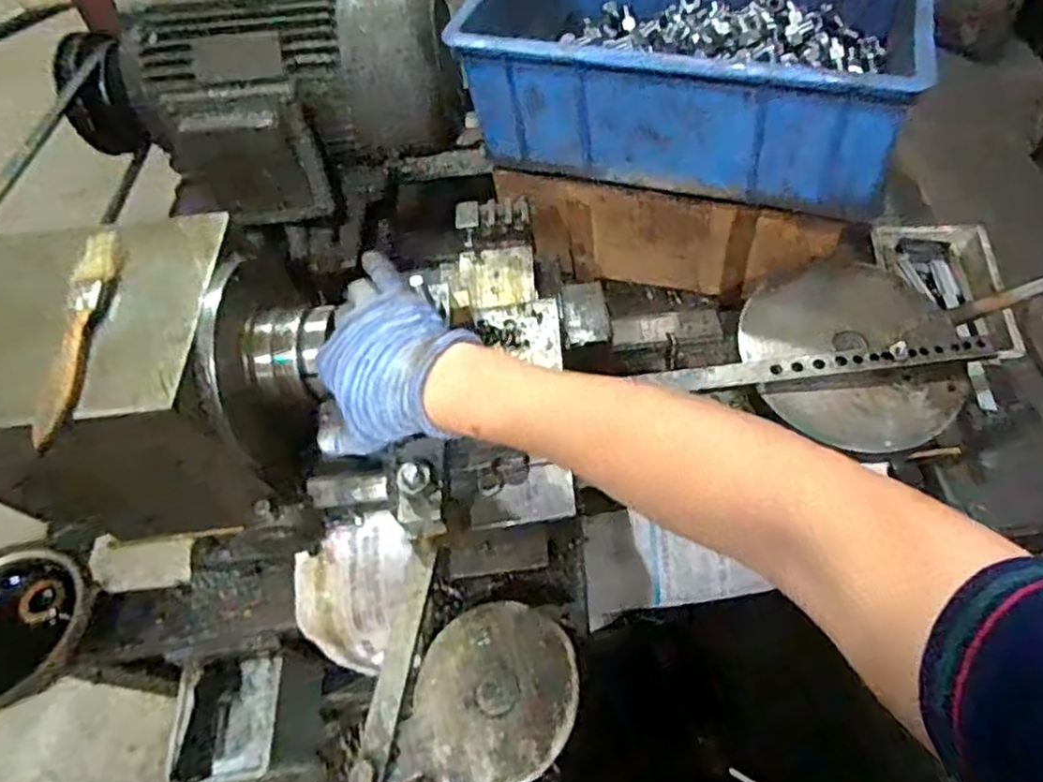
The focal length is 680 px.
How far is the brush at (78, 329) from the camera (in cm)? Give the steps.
Opposite edges: (109, 227), (42, 452)
Actual size parallel to the image plane ≈ 14.5 cm
Apparent size = √((109 − 42)² + (452 − 227)²) = 235 px
Depth = focal length × actual size ÷ apparent size = 680 × 14.5 ÷ 235 = 42.0 cm
